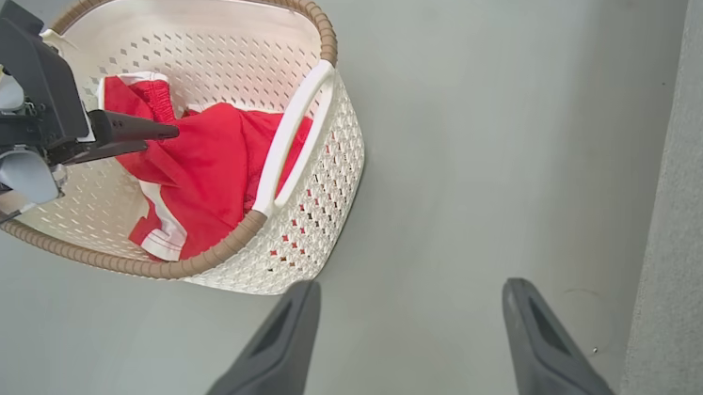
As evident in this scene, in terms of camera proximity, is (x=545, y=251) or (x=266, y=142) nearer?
(x=545, y=251)

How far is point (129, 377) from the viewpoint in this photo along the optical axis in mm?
471

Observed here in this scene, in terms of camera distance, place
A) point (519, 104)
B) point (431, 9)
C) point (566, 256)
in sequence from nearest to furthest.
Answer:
point (566, 256)
point (519, 104)
point (431, 9)

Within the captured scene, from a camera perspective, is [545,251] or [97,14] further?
[97,14]

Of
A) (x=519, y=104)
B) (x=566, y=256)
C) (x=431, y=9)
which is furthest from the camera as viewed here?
(x=431, y=9)

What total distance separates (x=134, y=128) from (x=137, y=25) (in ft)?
0.467

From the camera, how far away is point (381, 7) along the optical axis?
1.861 feet

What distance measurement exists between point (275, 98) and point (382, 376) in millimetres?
297

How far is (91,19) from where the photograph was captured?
19.25 inches

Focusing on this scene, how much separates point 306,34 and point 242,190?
0.158 metres

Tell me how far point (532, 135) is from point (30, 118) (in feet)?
1.254

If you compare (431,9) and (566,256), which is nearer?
(566,256)

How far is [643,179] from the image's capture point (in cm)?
37.1

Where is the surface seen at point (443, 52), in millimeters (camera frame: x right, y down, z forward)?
(98, -151, 508)

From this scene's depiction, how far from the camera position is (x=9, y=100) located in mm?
355

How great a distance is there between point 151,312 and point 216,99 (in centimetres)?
23.5

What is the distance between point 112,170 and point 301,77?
8.93 inches

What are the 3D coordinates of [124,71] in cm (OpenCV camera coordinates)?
(-22.2, -12.2, 52.7)

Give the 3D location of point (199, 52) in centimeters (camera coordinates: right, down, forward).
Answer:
(-14.2, -13.6, 50.4)

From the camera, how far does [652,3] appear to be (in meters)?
0.443

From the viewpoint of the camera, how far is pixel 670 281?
16.9 cm

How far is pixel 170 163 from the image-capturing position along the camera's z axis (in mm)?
485

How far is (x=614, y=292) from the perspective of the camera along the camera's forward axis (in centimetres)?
34.0
